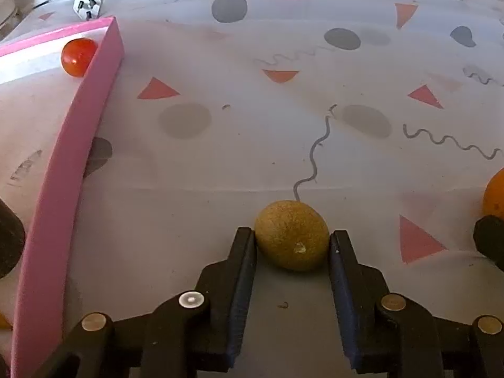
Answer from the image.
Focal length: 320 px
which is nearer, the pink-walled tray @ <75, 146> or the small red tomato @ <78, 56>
the pink-walled tray
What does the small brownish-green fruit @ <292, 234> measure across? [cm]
2.7 centimetres
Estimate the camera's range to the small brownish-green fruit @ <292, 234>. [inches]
4.3 inches
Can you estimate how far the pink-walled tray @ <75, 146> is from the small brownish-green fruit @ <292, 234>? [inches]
4.0 inches
